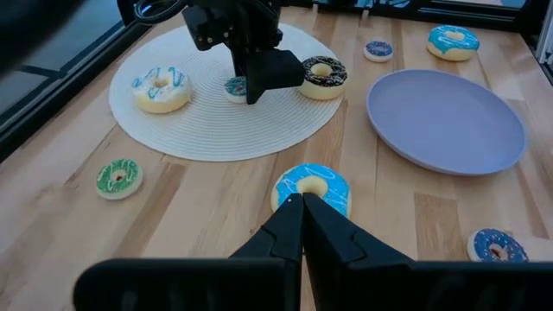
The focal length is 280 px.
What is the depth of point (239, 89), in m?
0.405
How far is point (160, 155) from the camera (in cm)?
34.6
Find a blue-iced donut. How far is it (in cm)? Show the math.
Pixel: (309, 177)
Endpoints: (275, 185), (350, 192)
Span in the image = √((350 − 275)² + (192 − 185)²) = 75 px
Actual span ≈ 7.6 cm
Depth = focal length × actual span / span in the image = 280 × 7.6 / 75 = 28.4 cm
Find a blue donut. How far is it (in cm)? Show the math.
Pixel: (444, 42)
Endpoints: (429, 40), (475, 35)
Span in the image = √((475 − 429)² + (40 − 35)²) = 46 px
Actual span ≈ 7.9 cm
Depth = focal length × actual span / span in the image = 280 × 7.9 / 46 = 48.1 cm
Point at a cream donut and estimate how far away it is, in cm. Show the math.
Pixel: (162, 89)
Endpoints: (132, 91), (191, 88)
Span in the image = √((191 − 132)² + (91 − 88)²) = 59 px
Actual span ≈ 7.8 cm
Depth = focal length × actual span / span in the image = 280 × 7.8 / 59 = 37.0 cm
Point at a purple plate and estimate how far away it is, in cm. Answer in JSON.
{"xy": [442, 120], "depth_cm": 38.4}
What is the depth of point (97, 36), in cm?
225.0
